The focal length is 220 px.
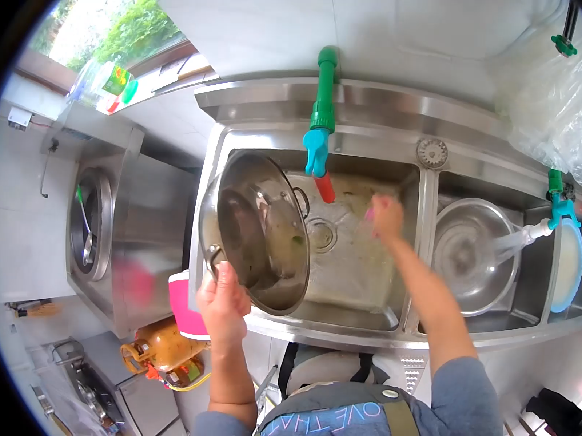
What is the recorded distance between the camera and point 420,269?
34.5 cm

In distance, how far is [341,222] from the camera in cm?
68.8

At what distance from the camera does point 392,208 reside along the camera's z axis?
415mm

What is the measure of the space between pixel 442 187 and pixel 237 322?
0.68 meters

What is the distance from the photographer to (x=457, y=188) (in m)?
0.56

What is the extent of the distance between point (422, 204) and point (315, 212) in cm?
34.1

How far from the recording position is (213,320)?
0.787 ft

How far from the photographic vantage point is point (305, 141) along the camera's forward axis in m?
0.28

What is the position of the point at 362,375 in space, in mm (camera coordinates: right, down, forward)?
(141, 334, 368)

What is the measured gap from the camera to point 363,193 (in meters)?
0.67

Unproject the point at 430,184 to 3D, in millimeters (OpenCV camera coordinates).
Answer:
(325, -82, 448)

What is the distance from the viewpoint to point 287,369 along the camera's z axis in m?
0.50

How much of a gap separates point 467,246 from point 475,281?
4.94 inches

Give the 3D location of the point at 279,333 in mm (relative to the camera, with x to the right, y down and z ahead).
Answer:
(-36, 291, 511)

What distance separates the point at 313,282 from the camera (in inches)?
27.61
